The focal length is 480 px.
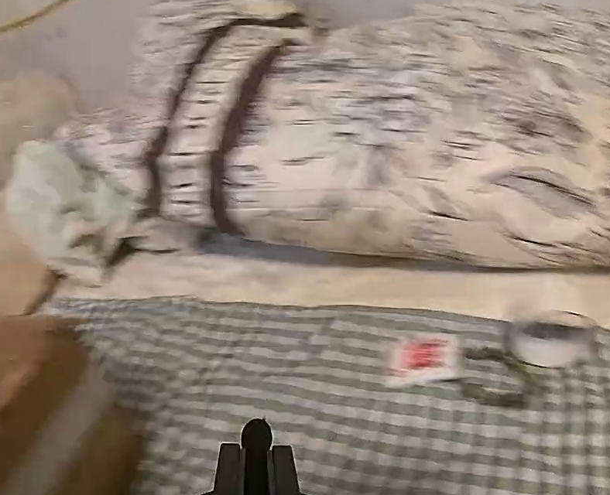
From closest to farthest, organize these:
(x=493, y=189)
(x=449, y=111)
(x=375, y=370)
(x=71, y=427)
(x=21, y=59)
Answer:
(x=71, y=427) → (x=375, y=370) → (x=493, y=189) → (x=449, y=111) → (x=21, y=59)

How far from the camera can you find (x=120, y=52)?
1411mm

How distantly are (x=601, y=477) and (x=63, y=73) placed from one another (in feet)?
6.09

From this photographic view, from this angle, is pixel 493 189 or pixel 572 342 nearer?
pixel 572 342

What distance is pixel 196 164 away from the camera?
535 millimetres

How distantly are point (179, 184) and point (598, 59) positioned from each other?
61.9 centimetres

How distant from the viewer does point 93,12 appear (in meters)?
1.35

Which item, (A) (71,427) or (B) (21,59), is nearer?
(A) (71,427)

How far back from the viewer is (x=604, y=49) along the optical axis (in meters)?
0.57

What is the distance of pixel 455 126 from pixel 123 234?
0.49 meters

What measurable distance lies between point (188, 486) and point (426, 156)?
1.232 ft

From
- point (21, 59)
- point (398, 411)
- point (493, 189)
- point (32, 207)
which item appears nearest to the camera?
point (398, 411)

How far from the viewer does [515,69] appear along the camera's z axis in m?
0.56

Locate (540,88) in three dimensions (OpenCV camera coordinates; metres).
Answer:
(0.291, -0.207, 0.519)

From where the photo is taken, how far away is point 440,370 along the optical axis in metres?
0.38

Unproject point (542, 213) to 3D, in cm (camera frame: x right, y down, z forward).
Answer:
(23.4, -4.2, 43.3)

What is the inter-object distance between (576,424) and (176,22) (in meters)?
0.83

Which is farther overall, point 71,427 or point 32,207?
point 32,207

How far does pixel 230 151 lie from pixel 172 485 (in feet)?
1.16

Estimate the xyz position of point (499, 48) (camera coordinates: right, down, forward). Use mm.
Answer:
(271, -285, 585)

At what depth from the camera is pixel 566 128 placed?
0.46 meters

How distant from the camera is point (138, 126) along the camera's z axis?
0.59 m

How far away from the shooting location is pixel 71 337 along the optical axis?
0.974 ft
